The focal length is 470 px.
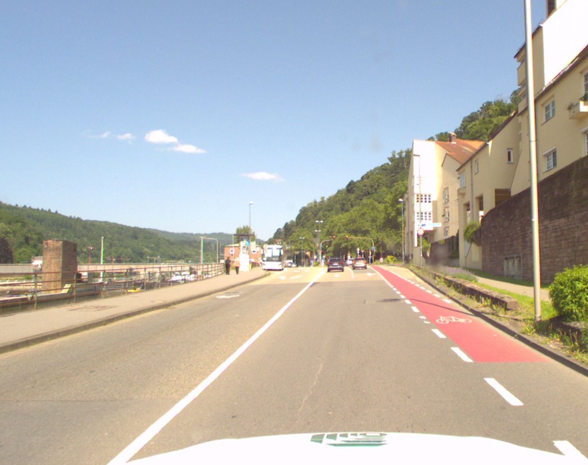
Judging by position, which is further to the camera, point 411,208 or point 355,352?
point 411,208

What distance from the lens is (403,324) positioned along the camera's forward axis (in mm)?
10224

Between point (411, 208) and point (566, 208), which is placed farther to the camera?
point (411, 208)

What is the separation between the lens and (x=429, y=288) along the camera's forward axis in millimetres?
19373

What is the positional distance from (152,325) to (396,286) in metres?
13.1

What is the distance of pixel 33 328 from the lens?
10.8 meters

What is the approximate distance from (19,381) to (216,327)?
15.5ft

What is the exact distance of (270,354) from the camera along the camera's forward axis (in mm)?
7502

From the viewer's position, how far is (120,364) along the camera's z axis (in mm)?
7414

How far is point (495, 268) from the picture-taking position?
25274mm

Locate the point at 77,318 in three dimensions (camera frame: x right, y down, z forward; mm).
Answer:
(-5366, 2176, 12404)

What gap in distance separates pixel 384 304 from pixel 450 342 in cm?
634

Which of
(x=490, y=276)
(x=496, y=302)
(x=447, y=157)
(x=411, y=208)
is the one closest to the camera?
(x=496, y=302)

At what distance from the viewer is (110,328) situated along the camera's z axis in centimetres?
1172

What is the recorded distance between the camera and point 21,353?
8.75 m

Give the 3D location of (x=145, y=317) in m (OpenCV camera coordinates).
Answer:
(-4.09, 2.39, 13.69)

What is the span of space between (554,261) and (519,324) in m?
9.38

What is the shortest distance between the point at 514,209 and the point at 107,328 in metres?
18.3

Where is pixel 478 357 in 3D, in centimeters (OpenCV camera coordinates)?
(274, 182, 661)

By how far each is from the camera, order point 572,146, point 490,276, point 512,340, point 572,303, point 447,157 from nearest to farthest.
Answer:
point 572,303, point 512,340, point 572,146, point 490,276, point 447,157

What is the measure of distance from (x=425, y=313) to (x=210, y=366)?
268 inches

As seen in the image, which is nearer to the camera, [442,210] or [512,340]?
[512,340]

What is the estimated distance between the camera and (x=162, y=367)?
702 cm
